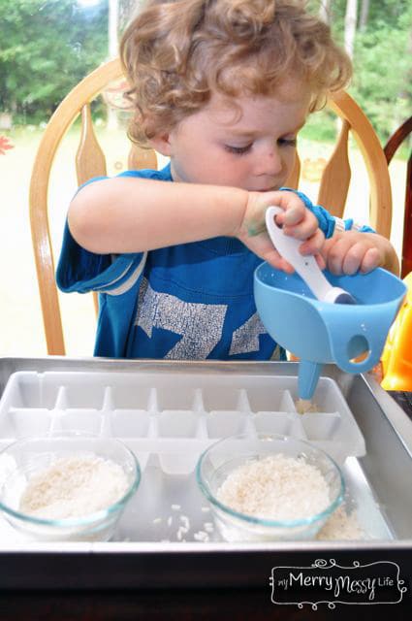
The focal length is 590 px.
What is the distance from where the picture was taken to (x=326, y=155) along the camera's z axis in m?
2.42

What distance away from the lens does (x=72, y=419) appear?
69cm

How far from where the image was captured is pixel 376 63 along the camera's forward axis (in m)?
2.40

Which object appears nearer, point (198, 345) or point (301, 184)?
point (198, 345)

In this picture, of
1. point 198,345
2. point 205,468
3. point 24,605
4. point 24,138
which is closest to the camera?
point 24,605

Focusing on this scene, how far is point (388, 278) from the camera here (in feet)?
2.16

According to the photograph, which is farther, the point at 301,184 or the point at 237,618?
the point at 301,184

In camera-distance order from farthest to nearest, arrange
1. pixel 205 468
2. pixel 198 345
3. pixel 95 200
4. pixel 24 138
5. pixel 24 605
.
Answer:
pixel 24 138 > pixel 198 345 > pixel 95 200 > pixel 205 468 > pixel 24 605

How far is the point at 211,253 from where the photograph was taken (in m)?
1.00

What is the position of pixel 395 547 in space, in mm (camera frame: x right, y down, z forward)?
(152, 190, 476)

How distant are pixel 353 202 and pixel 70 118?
1.99m

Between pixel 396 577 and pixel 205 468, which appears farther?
pixel 205 468

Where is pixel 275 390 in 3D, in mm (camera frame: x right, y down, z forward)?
(93, 106, 789)

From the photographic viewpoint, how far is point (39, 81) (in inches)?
81.5

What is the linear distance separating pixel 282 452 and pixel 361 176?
226 centimetres

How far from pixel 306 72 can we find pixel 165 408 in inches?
18.9

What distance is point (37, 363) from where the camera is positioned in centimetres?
80

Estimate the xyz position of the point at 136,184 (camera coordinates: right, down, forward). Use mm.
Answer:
(-87, -156, 737)

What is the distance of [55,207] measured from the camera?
7.89 ft

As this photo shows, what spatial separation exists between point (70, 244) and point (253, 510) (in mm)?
464

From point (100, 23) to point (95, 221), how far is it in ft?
4.81

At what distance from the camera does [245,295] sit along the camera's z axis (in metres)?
1.01

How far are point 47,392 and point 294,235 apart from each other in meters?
0.37
